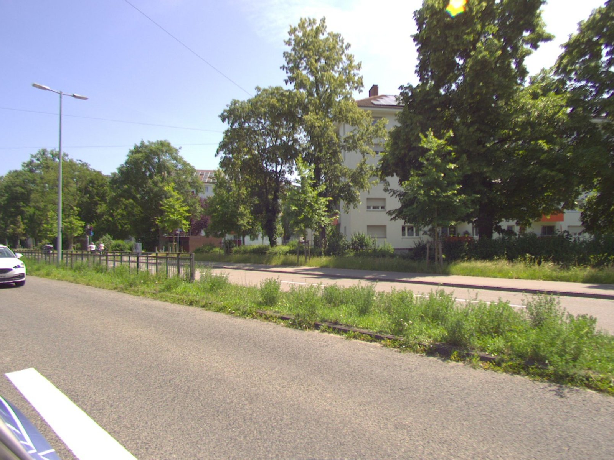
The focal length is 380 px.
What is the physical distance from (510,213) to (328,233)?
12.6m

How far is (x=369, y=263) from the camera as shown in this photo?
18.8m

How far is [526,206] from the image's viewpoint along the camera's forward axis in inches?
976

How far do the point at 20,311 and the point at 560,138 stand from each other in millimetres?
19947

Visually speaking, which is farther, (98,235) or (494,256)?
(98,235)

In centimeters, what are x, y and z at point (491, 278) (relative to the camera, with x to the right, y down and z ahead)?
(690, 176, 1414)

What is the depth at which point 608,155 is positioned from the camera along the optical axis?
1621cm

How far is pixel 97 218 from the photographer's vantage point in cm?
6906

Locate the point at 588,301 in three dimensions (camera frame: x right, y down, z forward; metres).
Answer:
(6.91, 1.71, 9.18)

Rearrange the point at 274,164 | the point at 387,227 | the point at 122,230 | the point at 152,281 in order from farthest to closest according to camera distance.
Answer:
the point at 122,230 > the point at 387,227 > the point at 274,164 > the point at 152,281

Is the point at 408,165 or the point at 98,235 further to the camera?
the point at 98,235

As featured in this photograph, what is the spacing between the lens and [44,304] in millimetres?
9190

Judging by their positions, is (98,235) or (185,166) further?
(98,235)

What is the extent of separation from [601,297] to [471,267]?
547 centimetres

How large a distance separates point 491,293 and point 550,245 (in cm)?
773

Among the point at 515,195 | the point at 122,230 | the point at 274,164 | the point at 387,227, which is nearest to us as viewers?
the point at 515,195

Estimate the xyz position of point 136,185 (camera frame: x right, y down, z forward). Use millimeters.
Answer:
(-20401, -5203, 46410)

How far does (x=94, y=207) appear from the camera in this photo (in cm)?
7043

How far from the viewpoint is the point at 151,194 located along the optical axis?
4647 centimetres

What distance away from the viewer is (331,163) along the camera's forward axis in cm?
2752

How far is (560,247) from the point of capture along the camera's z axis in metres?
16.6

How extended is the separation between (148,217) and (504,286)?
4321cm

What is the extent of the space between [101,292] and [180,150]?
4103 cm
